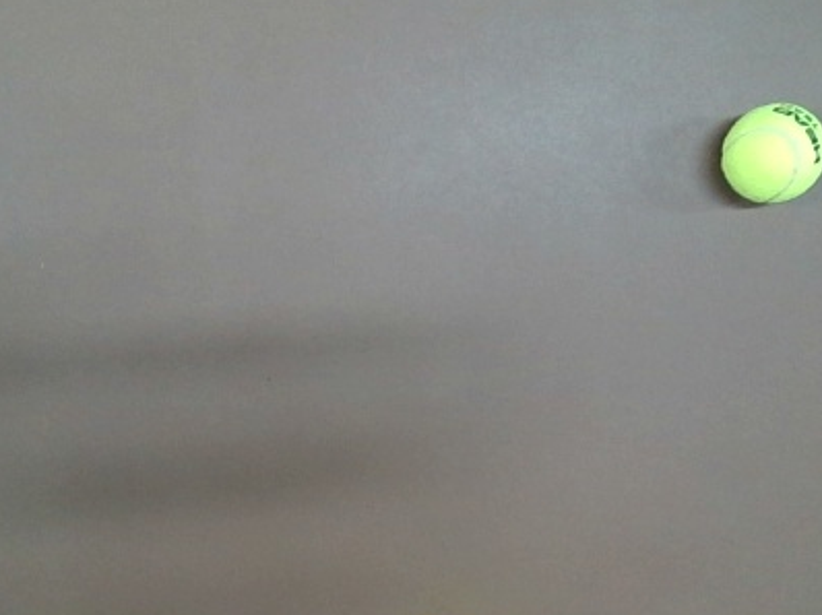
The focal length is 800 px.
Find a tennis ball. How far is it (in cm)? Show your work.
Position in the image: (777, 147)
Endpoints: (740, 118), (809, 187)
Size in pixels = √((809 − 740)² + (187 − 118)²) = 98 px
Real size ≈ 6.5 cm
Distance = focal length × real size ÷ size in pixels = 800 × 6.5 ÷ 98 = 53.1 cm
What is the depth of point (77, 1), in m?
0.587
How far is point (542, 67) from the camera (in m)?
0.578
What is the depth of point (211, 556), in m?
0.670
